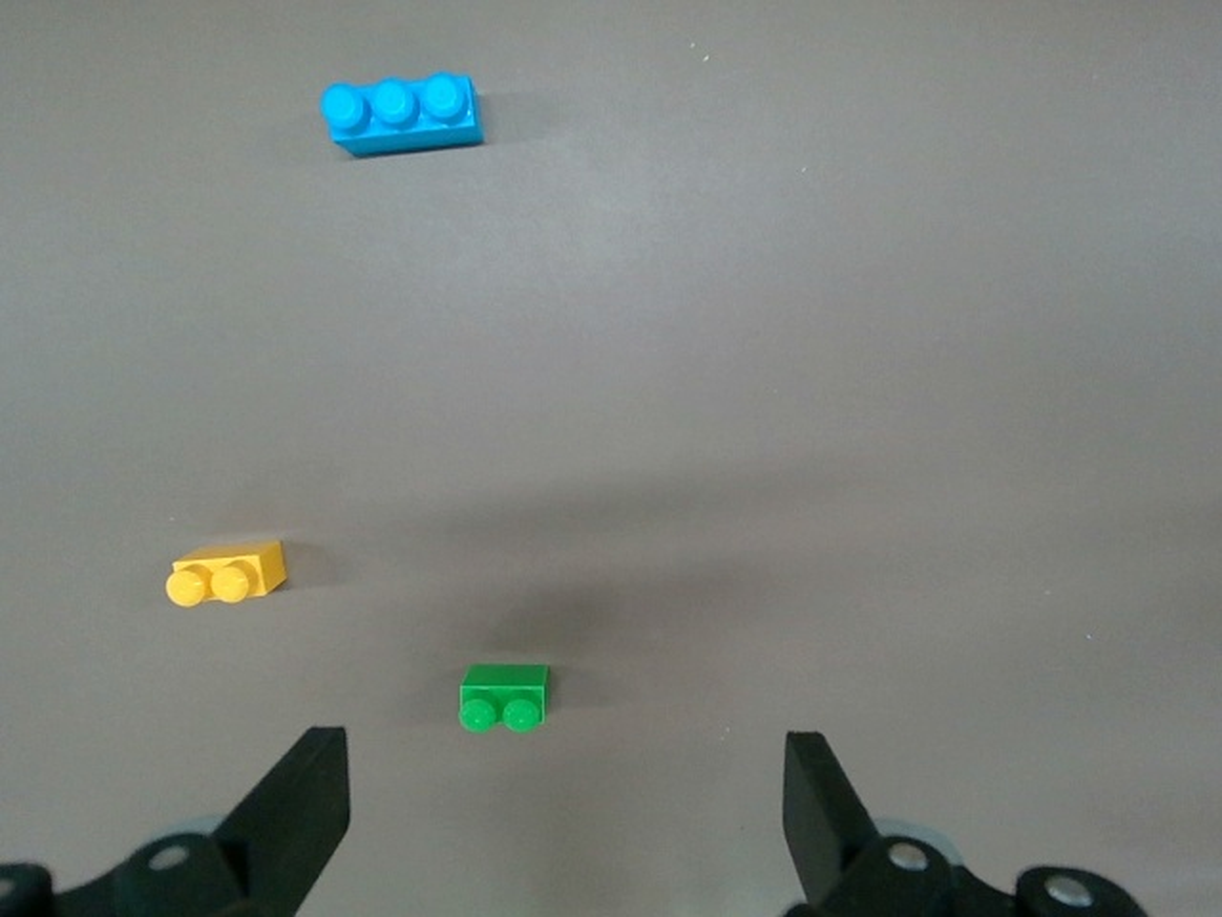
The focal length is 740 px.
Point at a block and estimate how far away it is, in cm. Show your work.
Pixel: (392, 115)
Opposite edges: (326, 122), (478, 105)
Span in pixels = sqrt((478 - 326)**2 + (122 - 105)**2) = 153 px
Actual span ~ 9.6 cm
Depth = focal length * actual span / span in pixels = 740 * 9.6 / 153 = 46.4 cm
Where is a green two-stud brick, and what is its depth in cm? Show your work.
Pixel: (506, 696)
Opposite edges: (461, 698), (547, 698)
Span in pixels = 547 - 461 = 86 px
Actual span ~ 6.3 cm
Depth = focal length * actual span / span in pixels = 740 * 6.3 / 86 = 54.2 cm
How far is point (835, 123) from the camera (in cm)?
51.9
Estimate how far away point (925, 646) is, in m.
0.592
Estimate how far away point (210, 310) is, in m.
0.528
